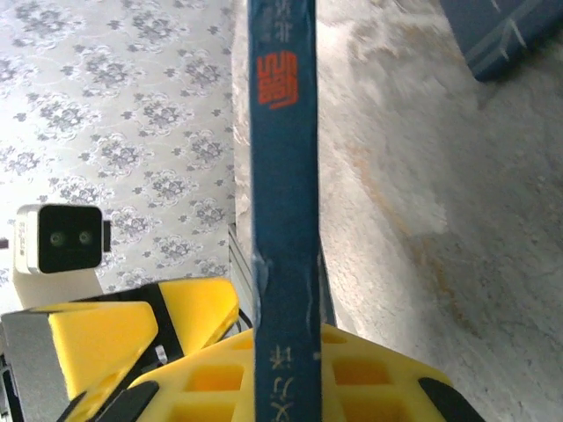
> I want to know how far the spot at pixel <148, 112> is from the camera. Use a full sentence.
From the viewpoint of this photo, the spot at pixel <148, 112> is 50.1cm away.
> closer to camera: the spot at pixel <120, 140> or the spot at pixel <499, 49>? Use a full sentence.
Of the spot at pixel <120, 140> and the spot at pixel <499, 49>, the one in front from the camera's view is the spot at pixel <499, 49>.
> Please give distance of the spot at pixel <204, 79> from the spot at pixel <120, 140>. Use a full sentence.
The 3D distance between the spot at pixel <204, 79> and the spot at pixel <120, 140> comes to 15.4cm.
